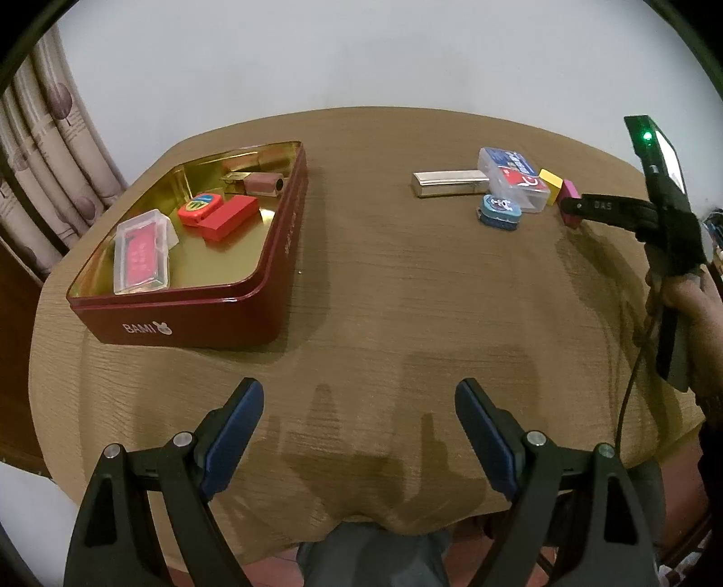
When the spot at 315,346 and the spot at 415,261 are compared by distance to the camera, the closer is the spot at 315,346.
The spot at 403,103 lies at roughly 468 mm from the camera.
Looking through the camera, the spot at 347,141 is about 367 mm away.
distance from the spot at 358,362 to the spot at 347,141 is roughly 343 mm
Of the spot at 206,436 and the spot at 383,205, the one sitting further away is the spot at 383,205.
The spot at 358,362 lies at roughly 175 mm from the camera.
The estimated distance from the spot at 403,103 to the spot at 415,261 is 463 mm.
The direct distance between the spot at 383,205 and the spot at 315,346 works out to 163 mm.
